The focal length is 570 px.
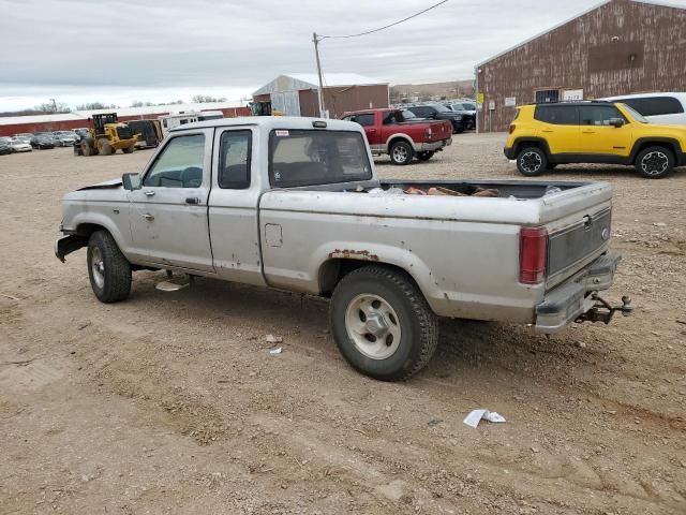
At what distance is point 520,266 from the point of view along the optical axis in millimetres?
3215

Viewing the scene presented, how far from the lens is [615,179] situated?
12453 millimetres

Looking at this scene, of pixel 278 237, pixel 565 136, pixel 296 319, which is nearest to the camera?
pixel 278 237

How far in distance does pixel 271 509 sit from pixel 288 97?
4897cm

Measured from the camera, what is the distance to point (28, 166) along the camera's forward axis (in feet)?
95.0

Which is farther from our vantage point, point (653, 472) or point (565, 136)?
point (565, 136)

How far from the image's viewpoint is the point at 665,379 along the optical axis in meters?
3.92

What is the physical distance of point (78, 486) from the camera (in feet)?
10.0

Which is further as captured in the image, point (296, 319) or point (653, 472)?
point (296, 319)

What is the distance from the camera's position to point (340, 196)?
395 cm

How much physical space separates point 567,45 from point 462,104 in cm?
890

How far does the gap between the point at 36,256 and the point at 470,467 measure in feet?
25.8

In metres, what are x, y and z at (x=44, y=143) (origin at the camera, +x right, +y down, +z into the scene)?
(-25.97, -9.93, 49.78)

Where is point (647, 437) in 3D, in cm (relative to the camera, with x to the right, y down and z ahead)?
(175, 103, 329)

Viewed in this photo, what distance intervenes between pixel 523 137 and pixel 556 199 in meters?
10.8

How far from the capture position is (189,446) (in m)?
3.38

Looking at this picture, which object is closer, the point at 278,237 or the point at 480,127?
the point at 278,237

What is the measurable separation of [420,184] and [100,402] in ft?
10.7

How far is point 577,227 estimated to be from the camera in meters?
3.59

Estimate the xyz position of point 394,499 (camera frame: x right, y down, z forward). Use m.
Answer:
(0.26, 1.20, 2.85)

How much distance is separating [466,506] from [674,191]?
982 centimetres

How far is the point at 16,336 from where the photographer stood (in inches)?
214

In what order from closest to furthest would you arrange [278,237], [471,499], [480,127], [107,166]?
[471,499] → [278,237] → [107,166] → [480,127]
